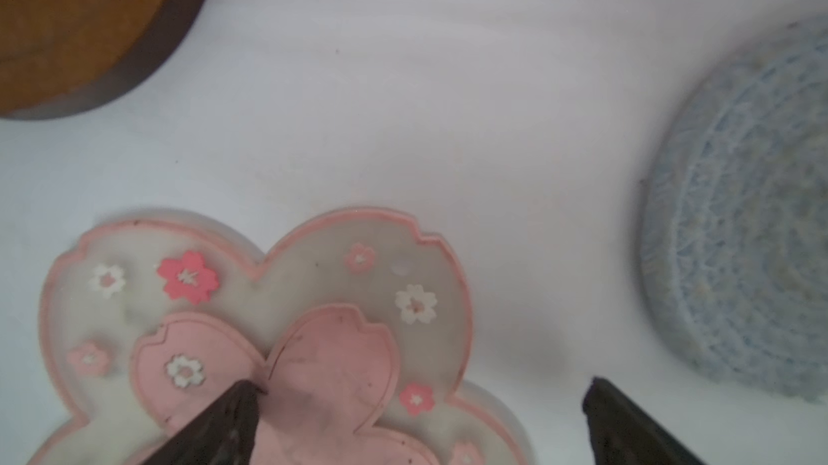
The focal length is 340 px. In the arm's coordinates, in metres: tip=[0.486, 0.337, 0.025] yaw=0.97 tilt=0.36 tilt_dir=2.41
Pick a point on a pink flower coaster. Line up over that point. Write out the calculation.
Pink flower coaster: pixel (342, 329)
Where the gripper would land: (414, 383)
Offset right in the image ≈ -0.021 m
Offset up in the image ≈ 0.016 m
Image right, in the arm's axes = (cos(yaw), sin(yaw)) = (cos(0.97), sin(0.97)) = (0.565, 0.825)
Image up, in the arm's axes = (-sin(yaw), cos(yaw)) = (-0.825, 0.565)
Move = offset right × image right + offset up × image up = -0.021 × (0.565, 0.825) + 0.016 × (-0.825, 0.565) = (-0.025, -0.008) m
New position = tip + move = (0.486, 0.337) + (-0.025, -0.008) = (0.461, 0.329) m
Length of the move = √((-0.025)² + (-0.008)²) = 0.026 m
Lined up before moving (within 0.02 m)? 0.026 ≥ 0.02, so no
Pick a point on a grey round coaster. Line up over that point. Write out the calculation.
Grey round coaster: pixel (777, 233)
Where the gripper would land: (414, 383)
Offset right in the image ≈ 0.104 m
Offset up in the image ≈ 0.042 m
Image right, in the arm's axes = (cos(yaw), sin(yaw)) = (cos(0.97), sin(0.97)) = (0.565, 0.825)
Image up, in the arm's axes = (-sin(yaw), cos(yaw)) = (-0.825, 0.565)
Move = offset right × image right + offset up × image up = 0.104 × (0.565, 0.825) + 0.042 × (-0.825, 0.565) = (0.024, 0.110) m
New position = tip + move = (0.486, 0.337) + (0.024, 0.110) = (0.510, 0.447) m
Length of the move = √(0.024² + 0.110²) = 0.113 m
Lined up before moving (within 0.02 m)? 0.113 ≥ 0.02, so no
